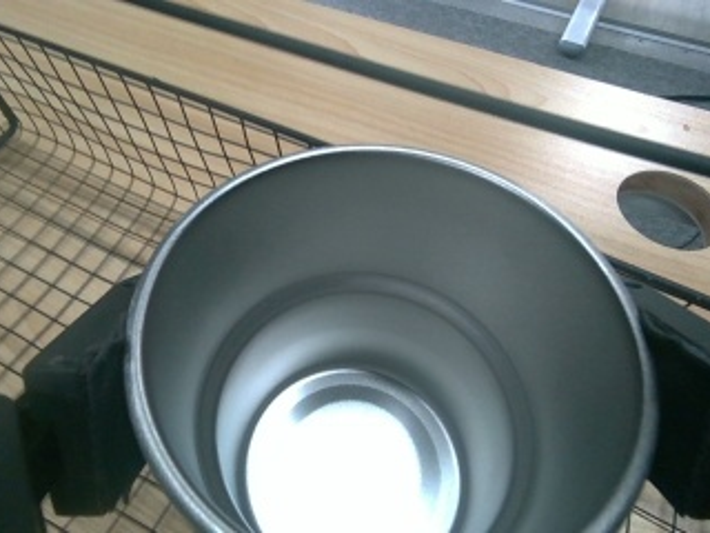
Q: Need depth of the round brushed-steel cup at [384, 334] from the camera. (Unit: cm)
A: approximately 12.3 centimetres
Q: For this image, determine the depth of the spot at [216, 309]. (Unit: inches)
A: approximately 3.7 inches
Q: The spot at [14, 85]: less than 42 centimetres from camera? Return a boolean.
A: true
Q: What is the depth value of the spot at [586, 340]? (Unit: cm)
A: approximately 8.7 centimetres
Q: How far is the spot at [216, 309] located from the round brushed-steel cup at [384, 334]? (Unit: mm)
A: approximately 46 millimetres
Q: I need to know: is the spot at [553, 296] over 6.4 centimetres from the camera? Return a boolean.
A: true
